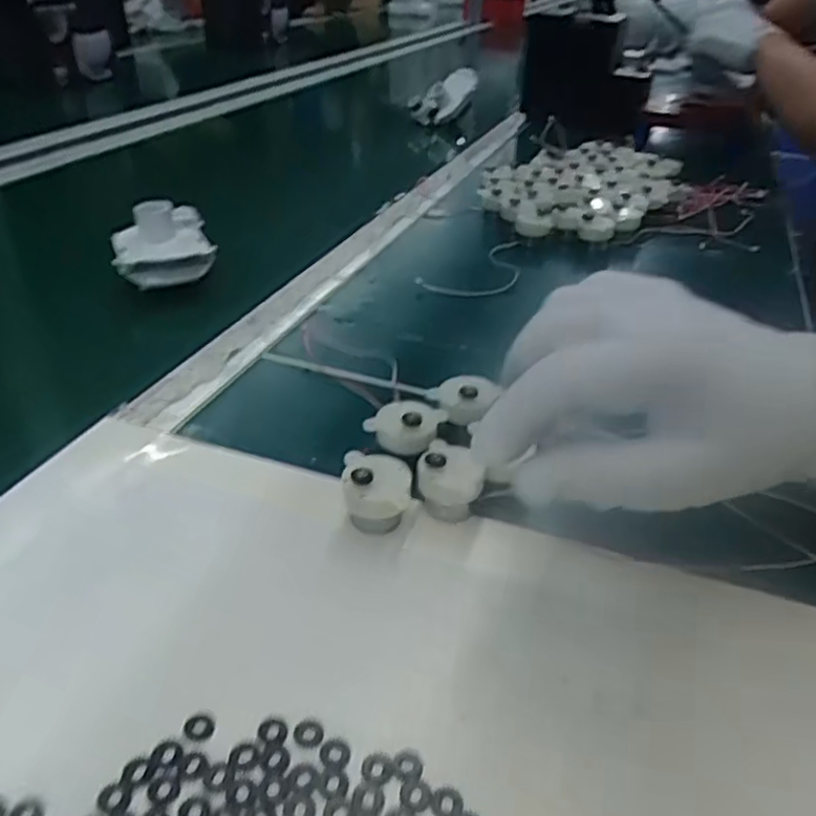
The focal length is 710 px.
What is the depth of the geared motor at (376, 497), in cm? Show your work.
Edge pixels: (376, 453), (376, 533)
True span ≈ 3.8 cm
Span in pixels = 533 − 453 = 80 px
Distance = focal length × true span / span in pixels = 710 × 3.8 / 80 = 33.7 cm
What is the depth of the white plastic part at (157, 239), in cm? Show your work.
Edge pixels: (112, 247), (217, 247)
True span ≈ 8.2 cm
Span in pixels = 217 − 112 = 105 px
Distance = focal length × true span / span in pixels = 710 × 8.2 / 105 = 55.4 cm
